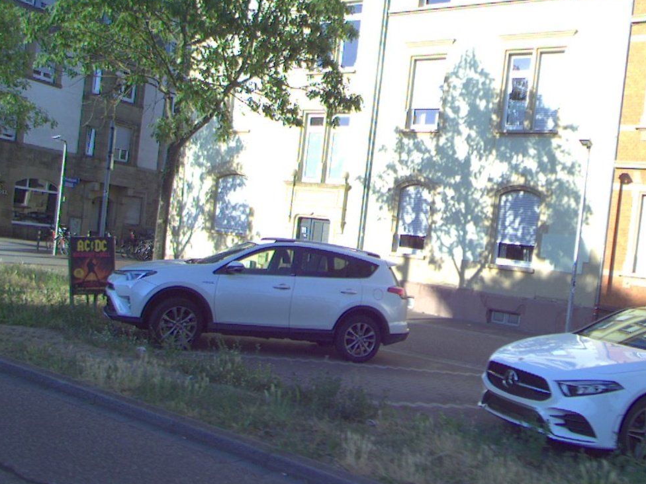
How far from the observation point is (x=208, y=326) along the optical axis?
30.5 feet

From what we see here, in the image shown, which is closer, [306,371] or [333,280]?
[306,371]

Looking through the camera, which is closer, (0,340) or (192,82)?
(0,340)

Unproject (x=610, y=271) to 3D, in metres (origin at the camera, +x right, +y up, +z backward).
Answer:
(7.14, -0.69, -15.47)

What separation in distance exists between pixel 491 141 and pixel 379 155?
12.2 ft

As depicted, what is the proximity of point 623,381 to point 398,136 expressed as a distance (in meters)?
15.0

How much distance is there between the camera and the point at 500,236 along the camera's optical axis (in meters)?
17.7

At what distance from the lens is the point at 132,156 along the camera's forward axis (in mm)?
41753

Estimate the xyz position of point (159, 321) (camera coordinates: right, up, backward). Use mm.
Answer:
(-2121, -1024, -8936)

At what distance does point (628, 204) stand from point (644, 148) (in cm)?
136

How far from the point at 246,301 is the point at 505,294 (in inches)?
392

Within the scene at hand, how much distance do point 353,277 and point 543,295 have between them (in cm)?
847

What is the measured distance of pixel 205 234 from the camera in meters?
24.6

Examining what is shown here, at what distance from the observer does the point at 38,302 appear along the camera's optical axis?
11.8 m

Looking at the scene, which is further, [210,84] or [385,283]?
[210,84]

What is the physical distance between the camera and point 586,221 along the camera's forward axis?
16044 millimetres

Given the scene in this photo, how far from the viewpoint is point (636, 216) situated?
1518 centimetres

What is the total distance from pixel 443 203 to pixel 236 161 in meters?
8.49

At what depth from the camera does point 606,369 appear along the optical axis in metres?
5.40

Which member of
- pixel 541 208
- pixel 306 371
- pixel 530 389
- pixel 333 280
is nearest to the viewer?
pixel 530 389

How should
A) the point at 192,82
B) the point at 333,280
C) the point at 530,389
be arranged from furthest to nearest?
the point at 192,82 > the point at 333,280 > the point at 530,389

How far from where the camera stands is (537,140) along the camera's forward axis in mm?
17041

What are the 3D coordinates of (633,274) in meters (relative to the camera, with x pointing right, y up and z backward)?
(7.53, -0.74, -15.08)
